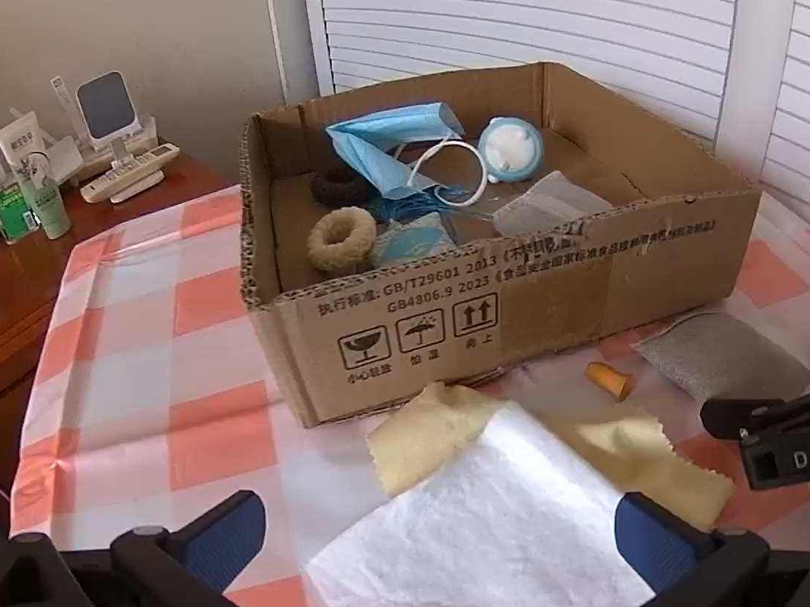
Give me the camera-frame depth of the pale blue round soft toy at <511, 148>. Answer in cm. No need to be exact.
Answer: Maybe 34 centimetres.
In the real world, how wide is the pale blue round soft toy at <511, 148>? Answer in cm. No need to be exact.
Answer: 4 centimetres, roughly.
